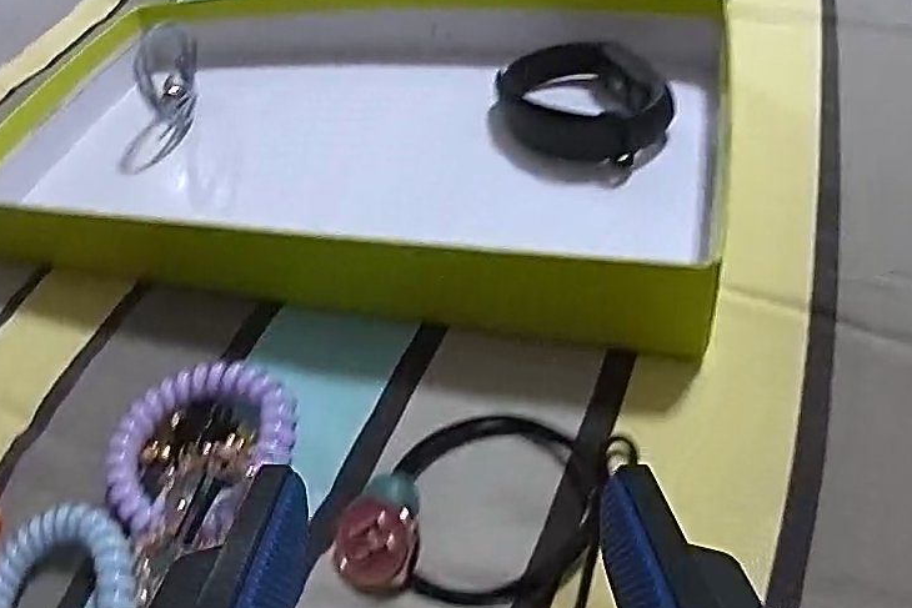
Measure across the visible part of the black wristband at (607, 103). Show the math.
Actual span ≈ 6.0 cm
Edges: (497, 95), (674, 109)
Span in pixels = sqrt((674 - 497)^2 + (109 - 95)^2) = 178 px
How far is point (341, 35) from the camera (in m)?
0.322
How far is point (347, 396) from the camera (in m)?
0.198
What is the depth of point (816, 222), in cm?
21.6
